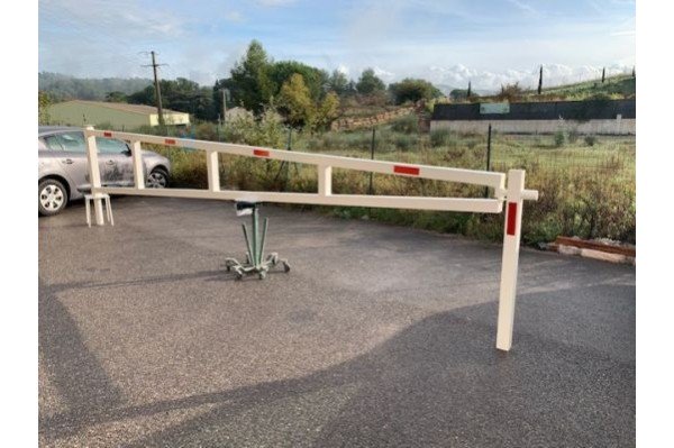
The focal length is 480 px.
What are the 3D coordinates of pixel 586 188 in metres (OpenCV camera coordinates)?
(3.90, -0.56, 7.47)

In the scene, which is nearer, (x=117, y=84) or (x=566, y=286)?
(x=566, y=286)

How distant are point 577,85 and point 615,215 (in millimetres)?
13602

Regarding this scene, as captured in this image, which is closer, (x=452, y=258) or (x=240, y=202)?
(x=240, y=202)

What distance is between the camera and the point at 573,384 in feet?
10.3

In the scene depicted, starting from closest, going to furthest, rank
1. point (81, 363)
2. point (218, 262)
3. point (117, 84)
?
1. point (81, 363)
2. point (218, 262)
3. point (117, 84)

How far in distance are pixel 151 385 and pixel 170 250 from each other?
3.67m

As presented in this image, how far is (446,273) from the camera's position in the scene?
18.2 feet

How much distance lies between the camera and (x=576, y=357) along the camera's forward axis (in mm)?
3516

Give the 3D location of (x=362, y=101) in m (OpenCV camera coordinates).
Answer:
(2.87, -13.93, 54.47)

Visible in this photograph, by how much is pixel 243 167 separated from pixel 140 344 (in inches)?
311

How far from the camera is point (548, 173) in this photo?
317 inches

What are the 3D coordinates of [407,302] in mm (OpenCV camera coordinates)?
(680, 762, 4641)

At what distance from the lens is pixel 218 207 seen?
9.84 m

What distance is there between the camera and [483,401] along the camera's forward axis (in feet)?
9.69

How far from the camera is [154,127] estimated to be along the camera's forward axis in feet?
86.9

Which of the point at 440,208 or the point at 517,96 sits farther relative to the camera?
the point at 517,96

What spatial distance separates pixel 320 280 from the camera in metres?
5.33

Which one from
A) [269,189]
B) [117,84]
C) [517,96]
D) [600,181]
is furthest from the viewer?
[117,84]

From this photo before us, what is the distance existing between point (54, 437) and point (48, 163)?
301 inches

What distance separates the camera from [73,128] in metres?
9.83

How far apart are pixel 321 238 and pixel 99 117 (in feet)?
233

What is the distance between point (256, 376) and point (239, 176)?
8.51 m
